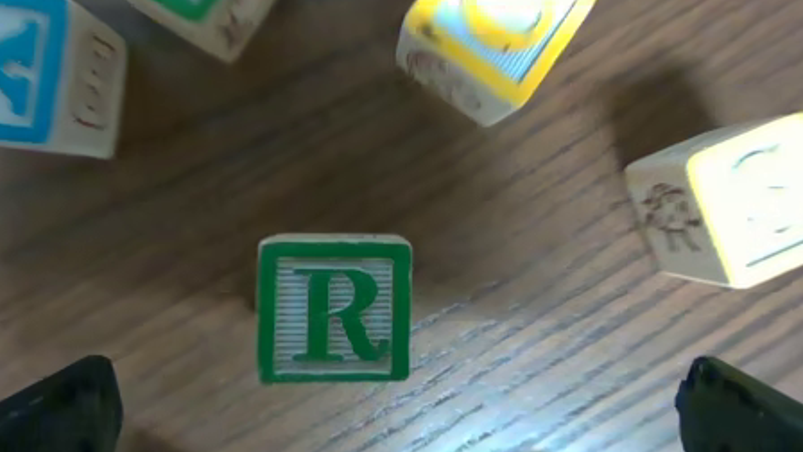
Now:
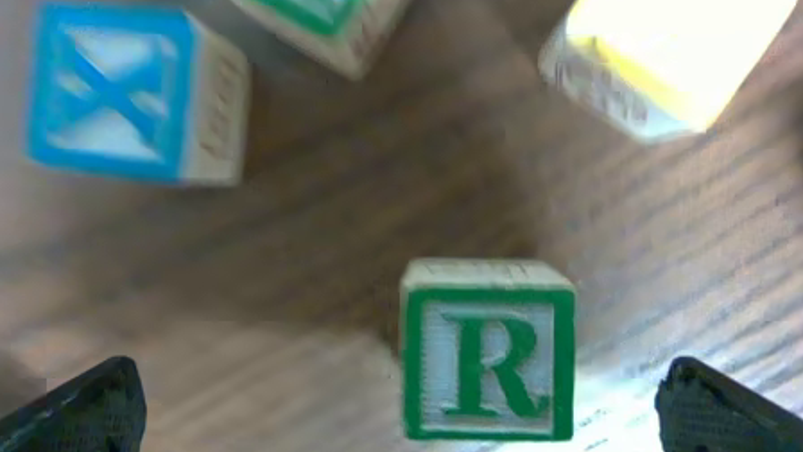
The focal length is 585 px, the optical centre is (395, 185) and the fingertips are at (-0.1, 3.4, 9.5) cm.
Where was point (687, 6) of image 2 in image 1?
[505, 8]
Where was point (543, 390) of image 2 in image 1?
[383, 335]
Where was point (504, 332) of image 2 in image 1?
[349, 284]
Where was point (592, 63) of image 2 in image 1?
[433, 54]
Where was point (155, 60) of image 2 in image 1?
[25, 32]
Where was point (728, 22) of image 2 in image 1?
[537, 23]
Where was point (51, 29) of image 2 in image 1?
out of view
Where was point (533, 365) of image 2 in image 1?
[374, 313]
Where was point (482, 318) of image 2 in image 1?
[330, 272]
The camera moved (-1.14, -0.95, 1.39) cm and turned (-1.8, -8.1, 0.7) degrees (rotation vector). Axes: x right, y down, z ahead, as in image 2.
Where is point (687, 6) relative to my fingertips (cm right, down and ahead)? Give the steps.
In image 1: (505, 8)
Lens distortion: small
Without the rotation = (505, 8) rotated by (1.8, 8.1, -0.7) degrees = (593, -21)
Shift in x = 593 - 687 = -94 px
Pixels from centre = 593 - 395 = 198 px
Depth = (focal length * move right - pixels from centre * move ahead) / shift = (585 * (-1.14) - 198 * 1.39) / (-94) = (-666.9 - 275.22) / (-94) = -942.12 / (-94) = 10.0 cm
Right of the camera = (x - centre x) * depth / focal length = (687 - 395) * 10.0 / 585 = 5.0 cm
Down from the camera = (y - centre y) * depth / focal length = (6 - 185) * 10.0 / 585 = -3.1 cm
Offset = (right, down, depth) - fingertips = (5.0, -3.1, 10.0) - (-0.1, 3.4, 9.5) = (5.1, -6.5, 0.5) cm
Between the fingers? no
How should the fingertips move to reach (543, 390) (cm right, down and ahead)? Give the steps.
In image 1: (383, 335)
Lens distortion: small
Without the rotation = (383, 335) rotated by (1.8, 8.1, -0.7) degrees = (468, 316)
Shift in x = 468 - 543 = -75 px
Pixels from centre = 468 - 395 = 73 px
Depth = (focal length * move right - pixels from centre * move ahead) / shift = (585 * (-1.14) - 73 * 1.39) / (-75) = (-666.9 - 101.47) / (-75) = -768.37 / (-75) = 10.2 cm
Right of the camera = (x - centre x) * depth / focal length = (543 - 395) * 10.2 / 585 = 2.6 cm
Down from the camera = (y - centre y) * depth / focal length = (390 - 185) * 10.2 / 585 = 3.6 cm
Offset = (right, down, depth) - fingertips = (2.6, 3.6, 10.2) - (-0.1, 3.4, 9.5) = (2.7, 0.2, 0.7) cm
Between the fingers? maybe
